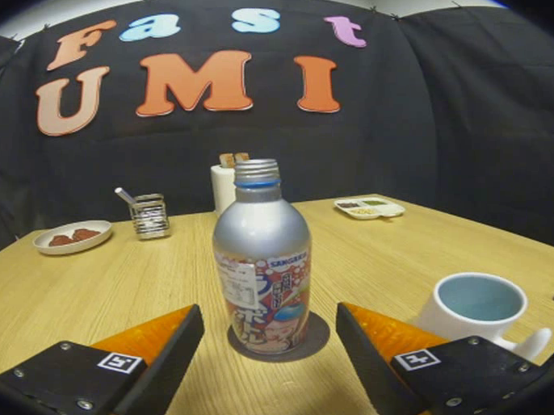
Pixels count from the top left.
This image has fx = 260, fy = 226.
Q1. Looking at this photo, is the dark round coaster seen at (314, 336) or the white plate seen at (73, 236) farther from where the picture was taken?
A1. white plate

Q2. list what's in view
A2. Metal bottle, dark round mat, mug, small wire basket, oval dish with brown food, divided dish, white cylindrical container, wall letters, gripper fingers, table

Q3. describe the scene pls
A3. A silver bottle with a colorful label stands on a dark round mat on a light wood table, between two black and orange gripper fingers. A mug is at the right, and dishes, a small wire basket and a white container sit farther back. Behind them is a black curtain with colorful cutout letters.

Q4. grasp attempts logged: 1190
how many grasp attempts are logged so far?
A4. 1190 grasp attempts are logged so far.

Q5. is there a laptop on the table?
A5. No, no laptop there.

